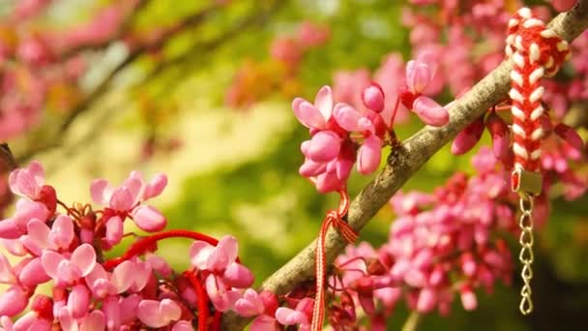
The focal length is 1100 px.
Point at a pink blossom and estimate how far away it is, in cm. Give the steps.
Pixel: (131, 202)
Edges: (92, 198), (161, 213)
Size in pixels = sqrt((161 - 92)^2 + (213 - 198)^2) = 71 px
Real size: about 1.7 cm
Depth = focal length * real size / size in pixels = 1100 * 1.7 / 71 = 26.3 cm
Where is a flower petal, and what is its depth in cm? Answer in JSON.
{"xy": [369, 155], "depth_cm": 25.4}
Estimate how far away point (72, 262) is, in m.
0.25
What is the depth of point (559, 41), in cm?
25.6
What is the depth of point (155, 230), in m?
0.27
